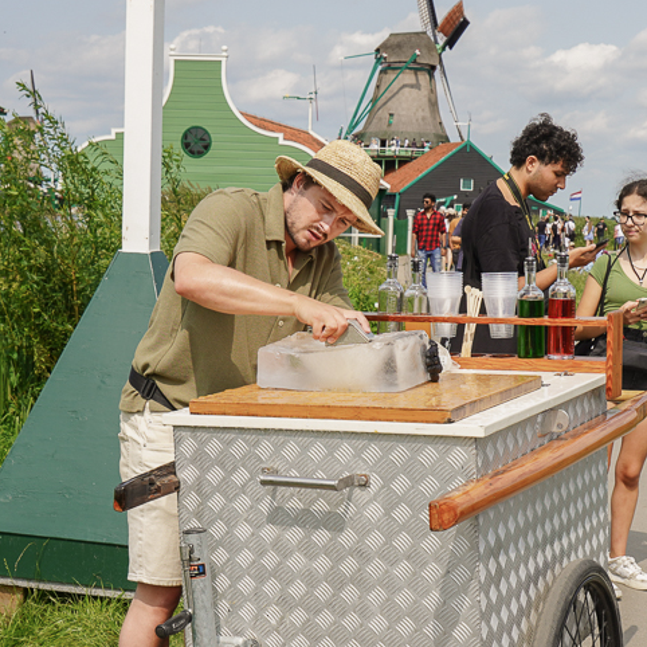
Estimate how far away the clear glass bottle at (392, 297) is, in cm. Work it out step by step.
Endpoints: (391, 255), (388, 331)
Physical span: about 30.3 cm
Span in the image = sqrt((391 - 388)^2 + (331 - 255)^2) = 76 px
Focal length: about 1120 px
Distance from the camera = focal length * physical span / span in the image = 1120 * 30.3 / 76 = 446.5 cm
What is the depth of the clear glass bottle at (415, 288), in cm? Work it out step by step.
Endpoints: (412, 257), (416, 313)
Physical span: about 22.2 cm
Span in the image = sqrt((416 - 412)^2 + (313 - 257)^2) = 56 px
Distance from the camera = focal length * physical span / span in the image = 1120 * 22.2 / 56 = 444.0 cm
